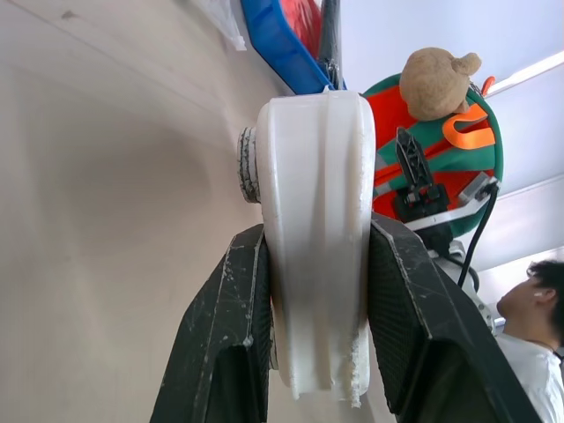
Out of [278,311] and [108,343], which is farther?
[108,343]

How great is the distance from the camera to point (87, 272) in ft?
0.507

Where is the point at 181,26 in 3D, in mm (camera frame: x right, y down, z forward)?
(-100, -188, 347)

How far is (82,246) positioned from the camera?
157 millimetres

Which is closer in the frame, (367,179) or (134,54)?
(367,179)

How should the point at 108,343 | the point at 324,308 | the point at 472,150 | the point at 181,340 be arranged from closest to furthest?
the point at 181,340
the point at 324,308
the point at 108,343
the point at 472,150

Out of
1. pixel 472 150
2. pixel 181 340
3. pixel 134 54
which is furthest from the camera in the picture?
pixel 472 150

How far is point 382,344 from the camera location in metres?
0.075

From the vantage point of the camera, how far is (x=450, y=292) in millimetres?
62

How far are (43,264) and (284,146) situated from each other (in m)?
0.120

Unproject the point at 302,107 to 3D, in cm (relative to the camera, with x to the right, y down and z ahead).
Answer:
(0.5, -2.5, 8.2)

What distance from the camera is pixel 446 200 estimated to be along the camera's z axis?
378mm

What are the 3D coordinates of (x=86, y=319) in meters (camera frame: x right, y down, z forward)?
(-0.082, 0.045, 0.146)

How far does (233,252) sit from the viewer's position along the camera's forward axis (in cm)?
7.7

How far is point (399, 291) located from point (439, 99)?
39.4 centimetres

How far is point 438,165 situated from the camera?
42.3 cm

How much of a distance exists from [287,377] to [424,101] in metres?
0.384

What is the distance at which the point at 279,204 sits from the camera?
0.262ft

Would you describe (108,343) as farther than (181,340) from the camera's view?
Yes

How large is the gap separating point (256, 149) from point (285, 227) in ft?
0.065

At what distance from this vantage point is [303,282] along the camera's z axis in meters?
0.083

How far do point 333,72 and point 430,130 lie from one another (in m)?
0.236
